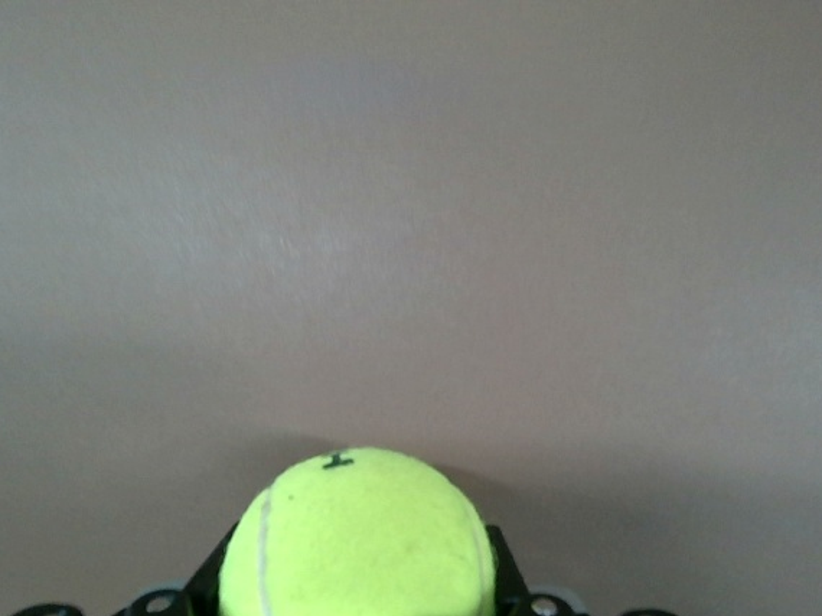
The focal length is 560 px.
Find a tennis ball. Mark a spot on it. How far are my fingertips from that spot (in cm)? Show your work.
Where the fingertips would meet: at (370, 551), depth ≈ 16.4 cm
Tennis ball: at (356, 576), depth ≈ 10.8 cm
Ahead = object depth − fingertip depth = 10.8 − 16.4 = -5.6 cm
Right of the fingertips ≈ 0.1 cm
Down from the fingertips ≈ -1.6 cm
Straight-line distance = √(ahead² + right² + down²) = √((-5.6)² + 0.1² + (-1.6)²) = 5.8 cm
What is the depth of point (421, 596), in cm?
10.8
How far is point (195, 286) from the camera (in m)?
0.180
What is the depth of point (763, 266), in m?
0.174
